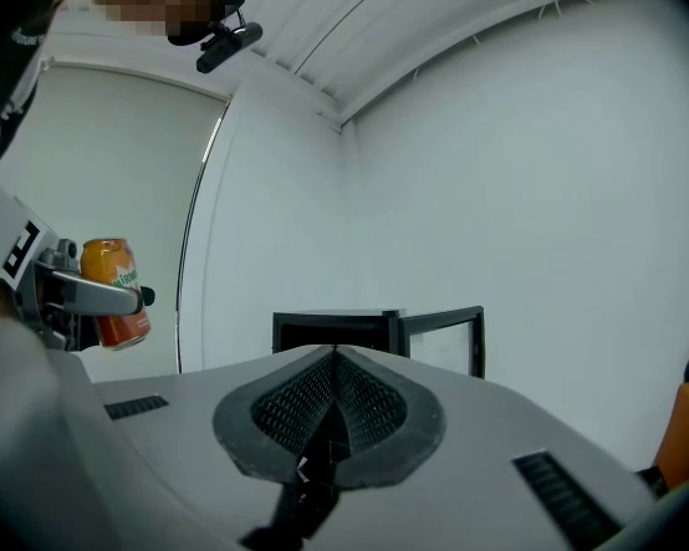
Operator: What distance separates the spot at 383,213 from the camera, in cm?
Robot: 124.1 centimeters
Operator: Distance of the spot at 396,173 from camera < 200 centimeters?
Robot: yep
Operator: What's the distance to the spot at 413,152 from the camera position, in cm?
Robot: 107.8 centimeters
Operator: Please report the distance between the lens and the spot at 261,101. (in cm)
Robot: 98.4 centimeters
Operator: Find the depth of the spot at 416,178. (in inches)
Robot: 42.4 inches
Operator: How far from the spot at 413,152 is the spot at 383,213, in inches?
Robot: 18.6 inches
